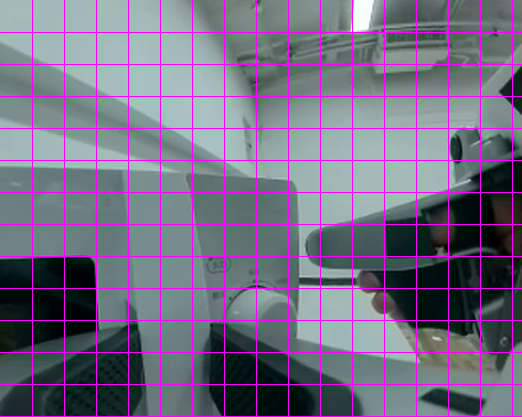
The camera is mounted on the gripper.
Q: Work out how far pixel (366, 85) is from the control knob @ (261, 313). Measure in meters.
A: about 4.1 m
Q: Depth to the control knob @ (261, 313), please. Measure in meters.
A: about 0.1 m
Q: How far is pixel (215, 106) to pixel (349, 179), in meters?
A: about 2.2 m
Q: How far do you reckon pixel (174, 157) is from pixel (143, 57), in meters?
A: about 0.7 m
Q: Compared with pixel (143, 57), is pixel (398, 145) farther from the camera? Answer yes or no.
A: yes
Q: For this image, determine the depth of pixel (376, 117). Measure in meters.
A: about 3.5 m
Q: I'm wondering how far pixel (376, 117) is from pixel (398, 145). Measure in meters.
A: about 0.5 m
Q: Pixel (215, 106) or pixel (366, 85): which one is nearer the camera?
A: pixel (215, 106)
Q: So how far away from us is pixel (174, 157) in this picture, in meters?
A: about 1.6 m
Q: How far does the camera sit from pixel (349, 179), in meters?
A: about 3.5 m
